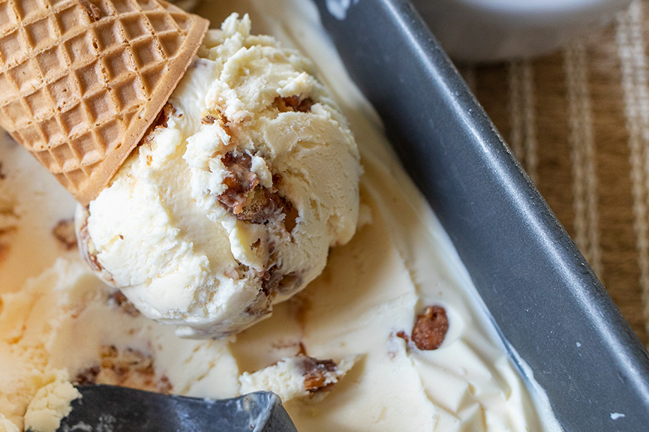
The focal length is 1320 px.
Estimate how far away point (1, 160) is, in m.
0.302
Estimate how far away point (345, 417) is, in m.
0.270
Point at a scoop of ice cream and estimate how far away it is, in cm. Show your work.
Position in the image: (228, 190)
Edges: (150, 316), (306, 63)
Size in the image = √((306 − 150)² + (316 − 63)²) = 297 px
Real size ≈ 6.0 cm
Distance from the camera = focal length × real size / size in the image = 1320 × 6.0 / 297 = 26.7 cm
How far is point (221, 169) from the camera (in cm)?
25.9
